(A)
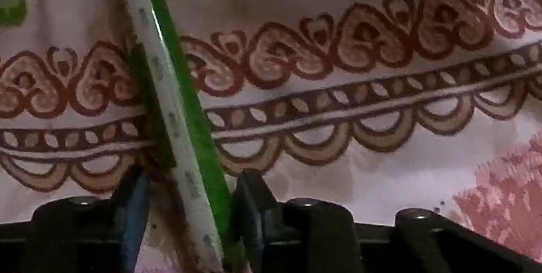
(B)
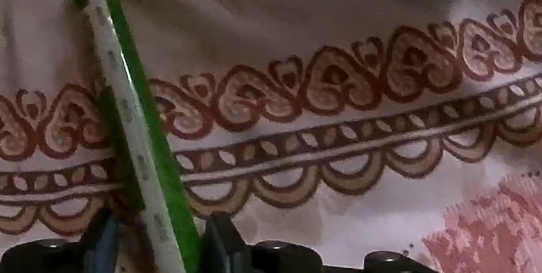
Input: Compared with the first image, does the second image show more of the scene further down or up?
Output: up
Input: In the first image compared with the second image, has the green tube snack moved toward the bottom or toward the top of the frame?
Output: toward the top
